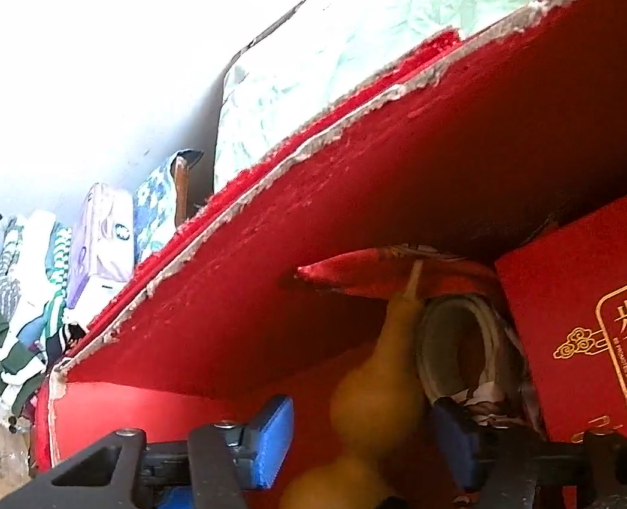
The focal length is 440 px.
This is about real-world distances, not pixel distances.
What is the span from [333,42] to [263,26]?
0.540 feet

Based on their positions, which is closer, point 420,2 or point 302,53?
point 420,2

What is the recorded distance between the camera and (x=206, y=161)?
0.68 metres

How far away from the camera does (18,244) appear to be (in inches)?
23.16

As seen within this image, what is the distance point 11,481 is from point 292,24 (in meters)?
1.17

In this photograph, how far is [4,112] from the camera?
538 mm

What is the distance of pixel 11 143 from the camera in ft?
1.96

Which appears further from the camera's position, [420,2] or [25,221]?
[25,221]

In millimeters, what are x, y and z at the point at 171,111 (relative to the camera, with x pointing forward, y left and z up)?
(613, 212, 212)

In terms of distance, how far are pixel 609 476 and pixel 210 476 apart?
0.230ft

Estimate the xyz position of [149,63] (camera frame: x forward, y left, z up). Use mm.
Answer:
(535, 225, 258)

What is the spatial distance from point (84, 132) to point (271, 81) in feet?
1.19

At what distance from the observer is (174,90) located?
0.58 metres

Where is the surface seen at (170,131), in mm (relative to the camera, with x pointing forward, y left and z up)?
(646, 222, 190)

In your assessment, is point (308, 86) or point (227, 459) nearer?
point (227, 459)

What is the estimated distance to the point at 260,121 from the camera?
425 mm

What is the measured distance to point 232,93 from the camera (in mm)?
487

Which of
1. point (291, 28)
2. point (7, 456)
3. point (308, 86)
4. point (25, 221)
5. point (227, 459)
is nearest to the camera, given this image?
point (227, 459)

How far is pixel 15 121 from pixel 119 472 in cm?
70.4

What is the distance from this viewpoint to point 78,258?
54.4cm

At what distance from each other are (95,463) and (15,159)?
75.6 cm

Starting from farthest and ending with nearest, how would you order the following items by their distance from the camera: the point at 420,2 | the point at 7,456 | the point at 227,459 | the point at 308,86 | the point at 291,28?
the point at 7,456, the point at 291,28, the point at 308,86, the point at 420,2, the point at 227,459

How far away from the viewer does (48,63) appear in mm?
493
